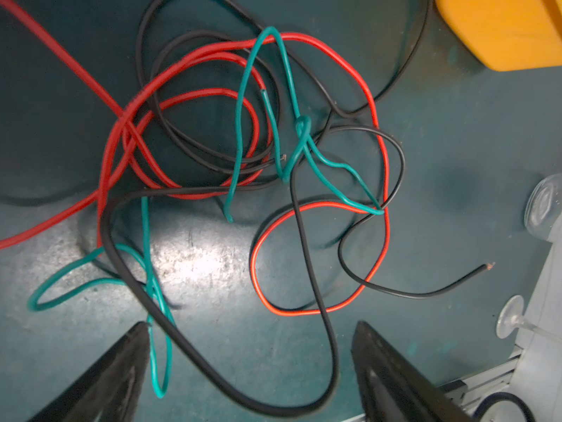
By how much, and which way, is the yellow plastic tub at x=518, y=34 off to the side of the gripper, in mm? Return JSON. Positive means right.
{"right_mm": 180}
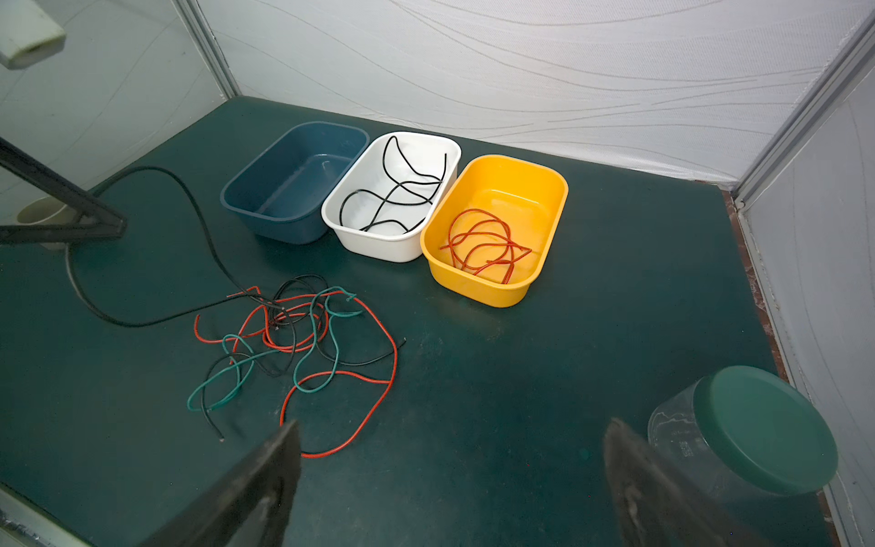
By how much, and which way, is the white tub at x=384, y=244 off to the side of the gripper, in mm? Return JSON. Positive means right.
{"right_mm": -88}
